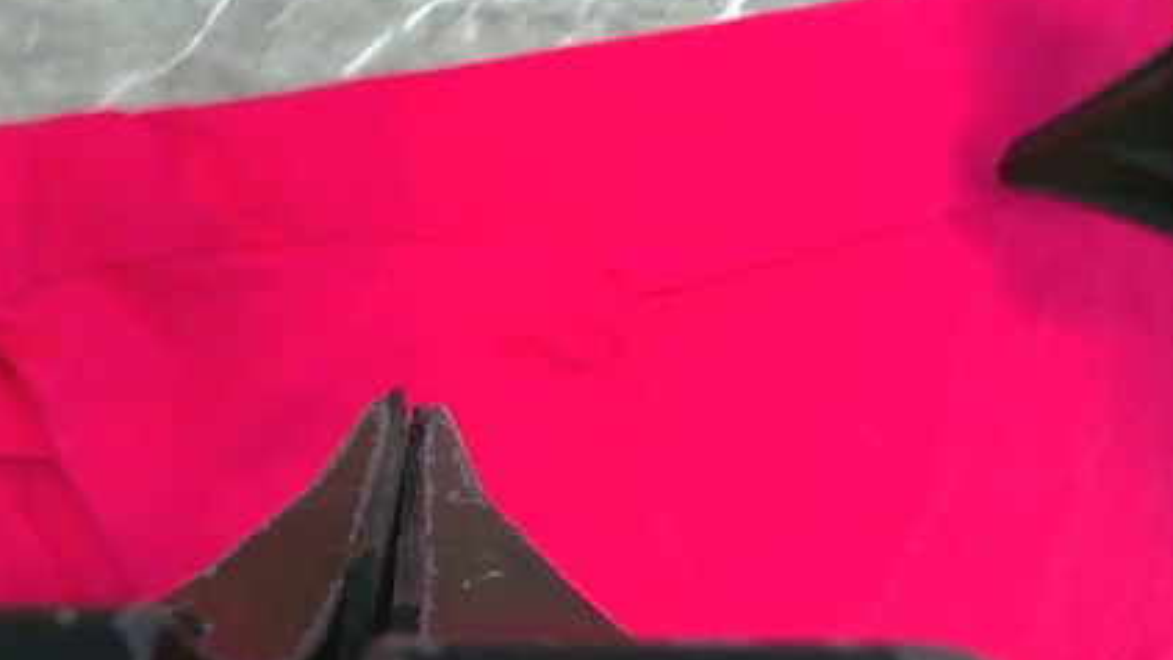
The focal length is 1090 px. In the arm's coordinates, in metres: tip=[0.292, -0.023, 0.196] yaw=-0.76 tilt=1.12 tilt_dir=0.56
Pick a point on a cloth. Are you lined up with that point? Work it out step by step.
Cloth: pixel (788, 381)
Going straight down, the gripper lands at: (147, 458)
Gap right in the picture ~ 0.244 m
Gap up in the picture ~ 0.038 m
Picture right, in the arm's axes = (cos(yaw), sin(yaw)) = (cos(-0.76), sin(-0.76)) = (0.725, -0.689)
Picture up, in the arm's axes = (-sin(yaw), cos(yaw)) = (0.689, 0.725)
Move = gap right * picture right + gap up * picture up = 0.244 * (0.725, -0.689) + 0.038 * (0.689, 0.725) = (0.203, -0.141) m
Target = tip + move = (0.292, -0.023) + (0.203, -0.141) = (0.495, -0.164) m
Length of the move = sqrt(0.203**2 + (-0.141)**2) = 0.247 m
Lined up (within 0.02 m)? 0.247 >= 0.02, so no
